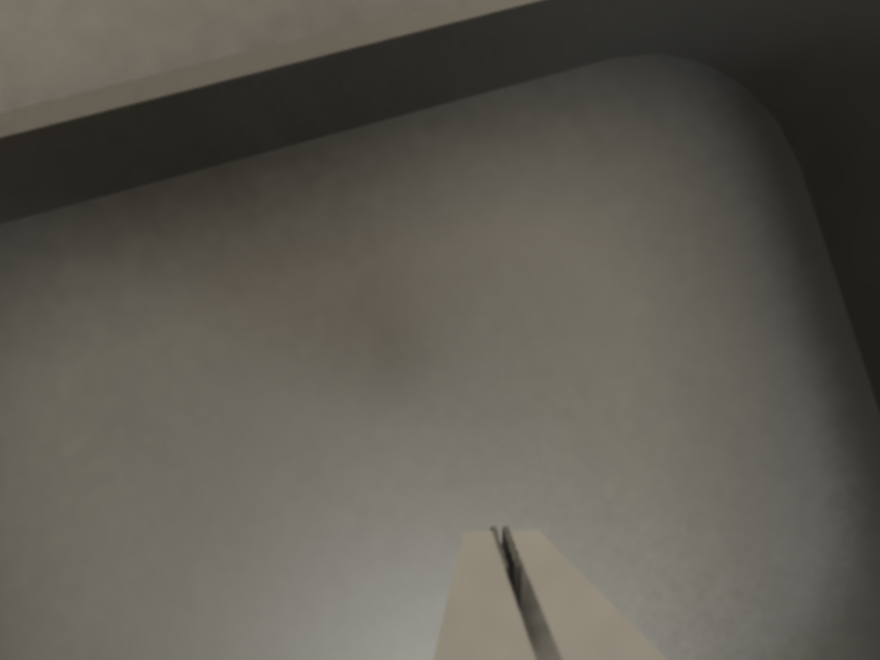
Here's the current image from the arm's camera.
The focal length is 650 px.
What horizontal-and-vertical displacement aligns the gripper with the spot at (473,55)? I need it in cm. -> 0.1 cm to the left; 10.3 cm up.
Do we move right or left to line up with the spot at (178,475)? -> Left.
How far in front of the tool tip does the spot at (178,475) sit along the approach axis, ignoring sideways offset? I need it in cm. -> Around 5.2 cm.
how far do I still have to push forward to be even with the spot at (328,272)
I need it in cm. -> Around 6.8 cm.
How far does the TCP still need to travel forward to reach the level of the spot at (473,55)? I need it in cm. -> Around 5.3 cm.
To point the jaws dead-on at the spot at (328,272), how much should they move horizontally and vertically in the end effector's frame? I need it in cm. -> 3.8 cm to the left; 5.0 cm up.
